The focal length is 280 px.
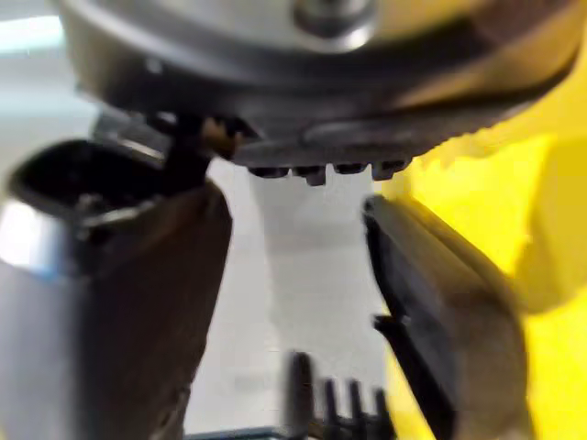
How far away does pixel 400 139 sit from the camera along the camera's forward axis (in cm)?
6.4

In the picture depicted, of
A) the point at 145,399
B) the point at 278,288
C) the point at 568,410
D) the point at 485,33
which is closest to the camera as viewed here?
the point at 485,33

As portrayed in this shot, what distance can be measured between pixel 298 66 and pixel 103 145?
0.041 metres

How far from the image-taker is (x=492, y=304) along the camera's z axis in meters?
0.139

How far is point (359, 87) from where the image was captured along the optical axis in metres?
0.050

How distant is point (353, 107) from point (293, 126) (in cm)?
1.3

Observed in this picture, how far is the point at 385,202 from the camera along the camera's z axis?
262mm

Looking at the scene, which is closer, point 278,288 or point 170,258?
point 170,258

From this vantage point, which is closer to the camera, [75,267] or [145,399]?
[75,267]

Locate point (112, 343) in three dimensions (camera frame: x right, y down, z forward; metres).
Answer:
(-0.036, 0.023, 0.054)

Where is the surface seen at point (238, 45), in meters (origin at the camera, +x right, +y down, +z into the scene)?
(-0.010, -0.029, 0.045)

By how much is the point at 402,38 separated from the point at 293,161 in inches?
1.57

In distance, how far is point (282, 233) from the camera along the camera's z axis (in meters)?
0.631

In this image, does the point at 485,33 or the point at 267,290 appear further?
the point at 267,290

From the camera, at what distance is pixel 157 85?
0.162 feet

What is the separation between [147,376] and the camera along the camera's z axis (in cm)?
6.5

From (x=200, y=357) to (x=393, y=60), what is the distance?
0.096 m

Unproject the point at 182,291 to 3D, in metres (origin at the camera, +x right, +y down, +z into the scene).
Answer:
(-0.028, 0.016, 0.067)

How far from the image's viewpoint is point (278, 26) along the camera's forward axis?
44mm

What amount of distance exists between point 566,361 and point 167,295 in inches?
6.80

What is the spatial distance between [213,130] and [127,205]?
0.023m

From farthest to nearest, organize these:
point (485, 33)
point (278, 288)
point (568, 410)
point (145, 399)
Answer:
1. point (278, 288)
2. point (568, 410)
3. point (145, 399)
4. point (485, 33)

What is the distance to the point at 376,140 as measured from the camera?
0.210 ft
